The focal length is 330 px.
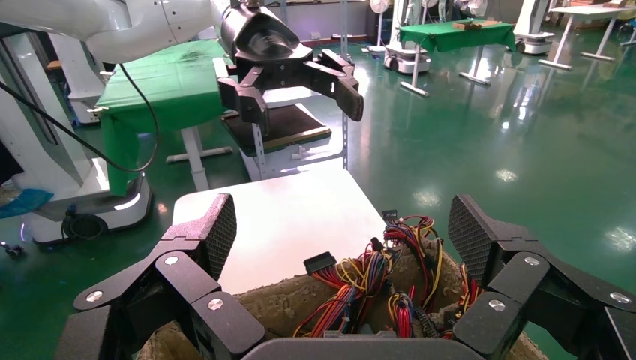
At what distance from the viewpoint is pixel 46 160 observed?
1528 mm

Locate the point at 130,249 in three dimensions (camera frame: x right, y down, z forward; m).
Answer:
(-0.997, 0.344, 1.704)

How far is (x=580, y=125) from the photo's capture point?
9.194 feet

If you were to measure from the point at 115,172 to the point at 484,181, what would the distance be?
2.078 m

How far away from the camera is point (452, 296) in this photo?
43.0 cm

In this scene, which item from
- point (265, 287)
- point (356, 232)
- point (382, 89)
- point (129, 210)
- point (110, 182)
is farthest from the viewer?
point (382, 89)

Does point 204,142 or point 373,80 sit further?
point 373,80

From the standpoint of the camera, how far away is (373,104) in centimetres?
333.8

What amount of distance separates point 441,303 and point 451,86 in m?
3.780

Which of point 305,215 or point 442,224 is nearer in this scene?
point 305,215

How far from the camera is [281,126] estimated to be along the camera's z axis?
183.5 cm

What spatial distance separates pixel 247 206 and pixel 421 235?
63.3 cm

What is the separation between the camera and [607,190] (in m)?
2.009

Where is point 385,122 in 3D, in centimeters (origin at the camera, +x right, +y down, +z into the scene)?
(59.7, -55.5, 297.3)

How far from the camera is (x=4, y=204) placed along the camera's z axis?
5.018 ft

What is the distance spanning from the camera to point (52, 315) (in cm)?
138.9

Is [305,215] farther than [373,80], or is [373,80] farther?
[373,80]

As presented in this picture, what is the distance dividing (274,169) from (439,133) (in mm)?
1668

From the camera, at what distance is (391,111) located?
10.411ft

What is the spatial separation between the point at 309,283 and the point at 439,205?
168.7 cm

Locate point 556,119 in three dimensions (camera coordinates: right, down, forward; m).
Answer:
(2.123, -0.577, 2.915)

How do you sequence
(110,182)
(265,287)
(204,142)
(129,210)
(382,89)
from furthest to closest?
(382,89) → (204,142) → (129,210) → (110,182) → (265,287)

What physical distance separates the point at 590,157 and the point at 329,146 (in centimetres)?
195.5
